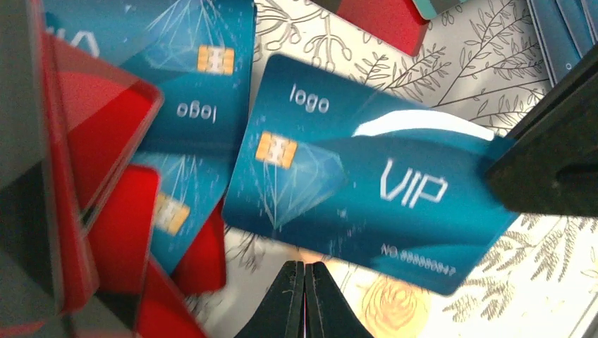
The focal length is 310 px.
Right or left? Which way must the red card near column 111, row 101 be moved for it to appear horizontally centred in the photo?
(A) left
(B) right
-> (B)
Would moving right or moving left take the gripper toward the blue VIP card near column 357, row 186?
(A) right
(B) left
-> (A)
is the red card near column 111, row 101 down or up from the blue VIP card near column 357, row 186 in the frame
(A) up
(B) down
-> (A)
